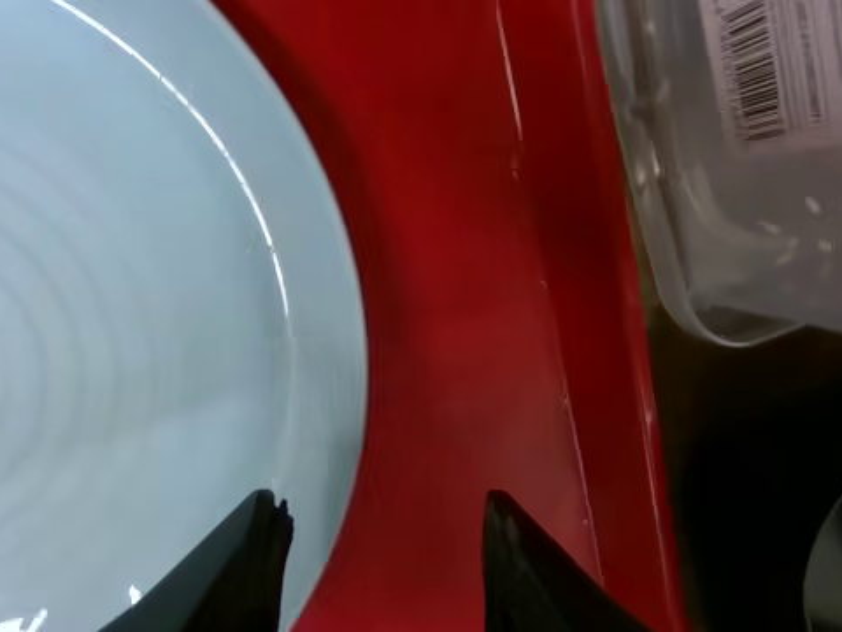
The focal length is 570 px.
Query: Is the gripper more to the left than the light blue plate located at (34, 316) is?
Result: nope
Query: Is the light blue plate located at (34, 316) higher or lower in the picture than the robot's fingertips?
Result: higher
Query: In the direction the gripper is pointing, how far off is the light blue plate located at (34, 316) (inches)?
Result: 1.2 inches
